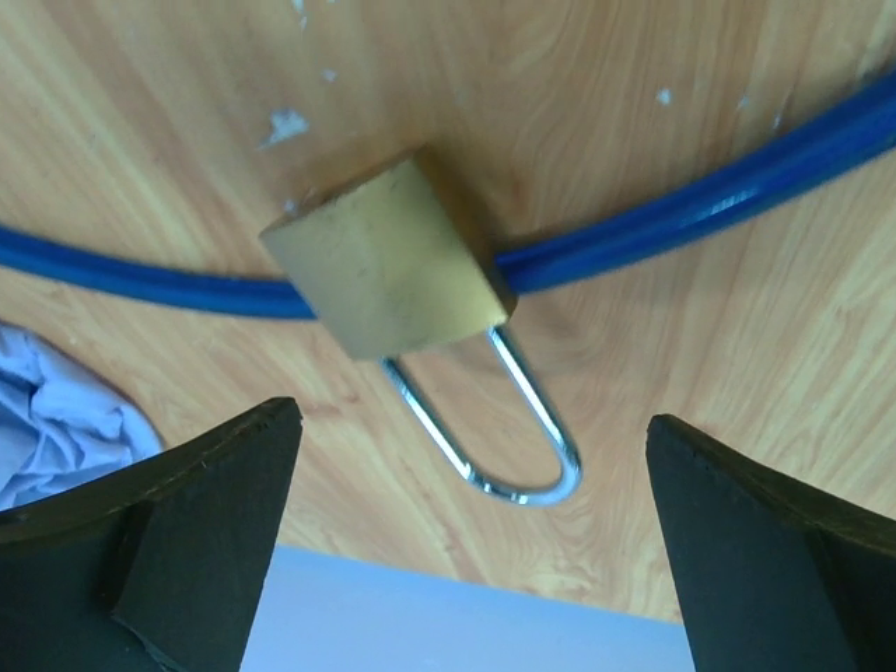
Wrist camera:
The forward offset of the brass padlock seen at (403, 293) from the gripper's fingertips along the gripper's axis is 2 cm.
Relative to my fingers, the brass padlock seen at (403, 293) is on my left.
